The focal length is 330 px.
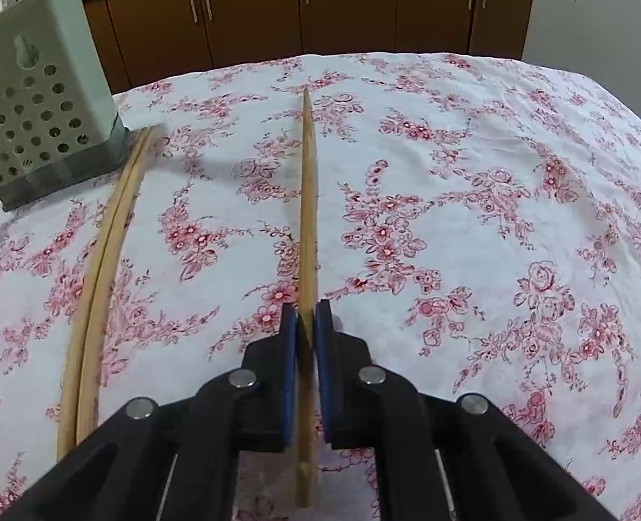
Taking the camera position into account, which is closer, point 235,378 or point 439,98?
point 235,378

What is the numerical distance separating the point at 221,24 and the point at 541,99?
1221 mm

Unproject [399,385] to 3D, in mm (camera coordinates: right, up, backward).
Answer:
(19, -30, -73)

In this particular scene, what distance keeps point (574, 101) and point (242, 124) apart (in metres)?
0.379

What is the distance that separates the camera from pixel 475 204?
171 millimetres

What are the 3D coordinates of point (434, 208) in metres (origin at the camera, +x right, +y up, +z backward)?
(0.061, 0.027, -0.170)

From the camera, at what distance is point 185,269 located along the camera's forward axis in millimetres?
149

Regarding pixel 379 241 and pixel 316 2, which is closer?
pixel 379 241

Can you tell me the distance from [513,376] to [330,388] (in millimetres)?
88

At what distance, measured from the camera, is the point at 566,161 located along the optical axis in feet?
0.653

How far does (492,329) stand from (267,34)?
136.1cm

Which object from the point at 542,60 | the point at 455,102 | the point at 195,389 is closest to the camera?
the point at 195,389

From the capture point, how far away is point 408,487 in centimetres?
4.6

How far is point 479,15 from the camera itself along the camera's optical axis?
1.089 metres

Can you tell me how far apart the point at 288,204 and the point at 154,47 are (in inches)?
52.64

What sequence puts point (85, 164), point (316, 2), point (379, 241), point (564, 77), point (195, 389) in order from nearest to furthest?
point (195, 389) → point (379, 241) → point (85, 164) → point (564, 77) → point (316, 2)

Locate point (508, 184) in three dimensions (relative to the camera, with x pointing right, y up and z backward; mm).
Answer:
(119, 45, -180)

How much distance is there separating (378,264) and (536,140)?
0.182 metres

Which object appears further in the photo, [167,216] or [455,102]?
[455,102]

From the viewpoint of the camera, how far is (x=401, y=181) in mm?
183

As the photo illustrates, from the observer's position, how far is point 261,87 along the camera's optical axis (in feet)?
0.852

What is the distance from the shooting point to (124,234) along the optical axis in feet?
0.535

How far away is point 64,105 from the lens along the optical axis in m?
0.149
